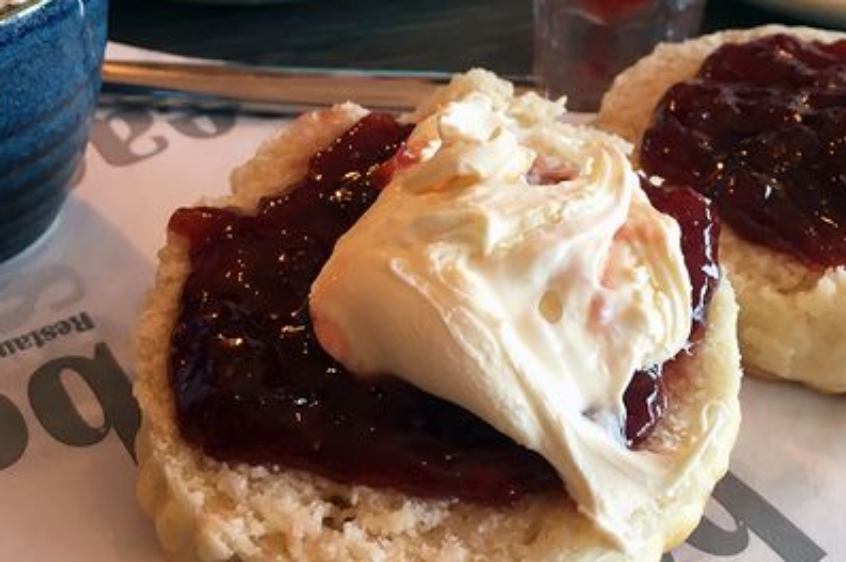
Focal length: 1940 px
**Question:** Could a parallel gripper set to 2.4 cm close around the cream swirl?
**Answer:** no

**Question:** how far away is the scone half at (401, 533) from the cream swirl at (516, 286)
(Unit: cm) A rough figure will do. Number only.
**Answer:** 4

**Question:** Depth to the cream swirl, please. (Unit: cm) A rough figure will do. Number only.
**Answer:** 26

